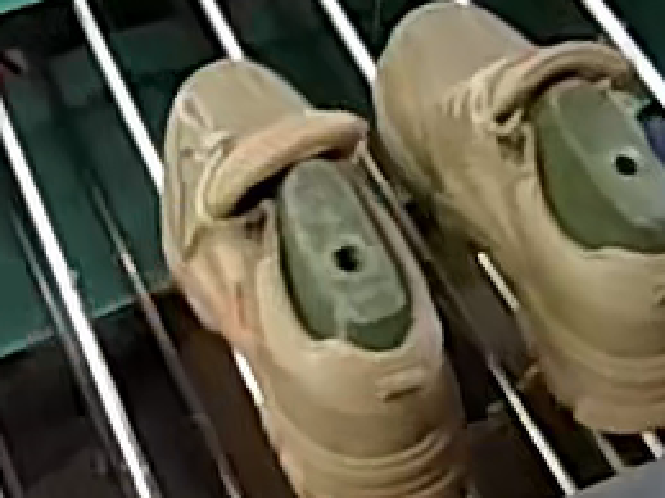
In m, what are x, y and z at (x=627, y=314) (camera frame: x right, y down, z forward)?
(0.136, 0.030, 0.740)

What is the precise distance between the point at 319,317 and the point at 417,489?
0.099 m

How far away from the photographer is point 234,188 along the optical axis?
2.450ft

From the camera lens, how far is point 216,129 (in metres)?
0.788

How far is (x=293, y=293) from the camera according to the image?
2.423ft

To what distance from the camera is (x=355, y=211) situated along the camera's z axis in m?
0.727

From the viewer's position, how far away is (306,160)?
740 millimetres

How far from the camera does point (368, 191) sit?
0.742 metres

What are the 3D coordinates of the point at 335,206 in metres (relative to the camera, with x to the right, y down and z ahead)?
(0.001, -0.019, 0.718)

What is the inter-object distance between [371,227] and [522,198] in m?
0.092

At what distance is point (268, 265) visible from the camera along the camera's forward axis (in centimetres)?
75.1

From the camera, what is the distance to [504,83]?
79.3 centimetres

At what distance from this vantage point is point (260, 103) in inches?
32.42

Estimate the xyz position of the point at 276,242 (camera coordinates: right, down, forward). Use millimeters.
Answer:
(-26, -3, 747)
